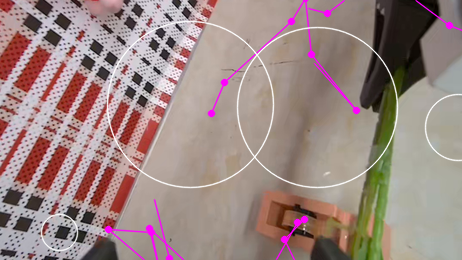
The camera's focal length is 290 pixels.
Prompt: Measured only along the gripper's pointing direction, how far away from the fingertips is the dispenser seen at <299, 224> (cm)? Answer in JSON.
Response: {"answer_cm": 12.8}

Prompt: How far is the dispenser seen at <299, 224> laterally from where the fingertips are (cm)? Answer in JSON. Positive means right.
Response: {"right_cm": 8.2}

